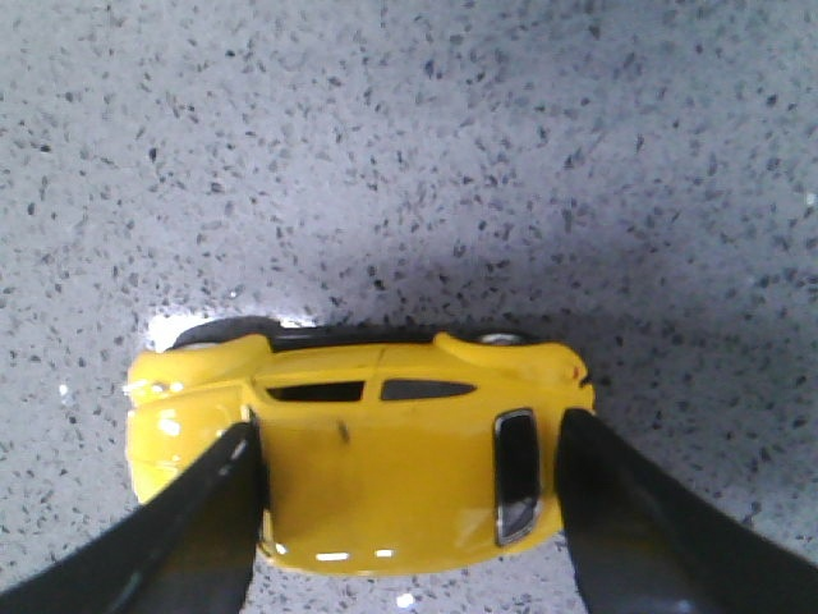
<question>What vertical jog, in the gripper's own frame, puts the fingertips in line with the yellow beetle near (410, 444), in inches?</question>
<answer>Up: 0.3 inches.</answer>
